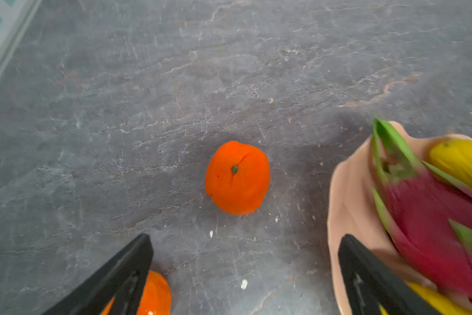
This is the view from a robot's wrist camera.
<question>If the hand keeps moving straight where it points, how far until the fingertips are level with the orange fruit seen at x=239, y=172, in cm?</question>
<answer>9.1 centimetres more.</answer>
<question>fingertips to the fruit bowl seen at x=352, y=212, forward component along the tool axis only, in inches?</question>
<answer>I'd say 4.1 inches.</answer>
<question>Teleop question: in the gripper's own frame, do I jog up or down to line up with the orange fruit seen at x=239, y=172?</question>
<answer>Shift down.</answer>
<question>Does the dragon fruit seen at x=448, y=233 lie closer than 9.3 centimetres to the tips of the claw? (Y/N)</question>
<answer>N</answer>
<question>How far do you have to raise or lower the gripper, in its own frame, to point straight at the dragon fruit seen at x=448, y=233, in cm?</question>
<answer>Move 6.0 centimetres down.</answer>
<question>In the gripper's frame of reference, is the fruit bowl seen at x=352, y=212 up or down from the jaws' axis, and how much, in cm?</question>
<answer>It's 8.8 centimetres down in the gripper's frame.</answer>
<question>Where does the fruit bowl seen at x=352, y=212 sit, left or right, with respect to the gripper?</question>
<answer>Right, I think.</answer>
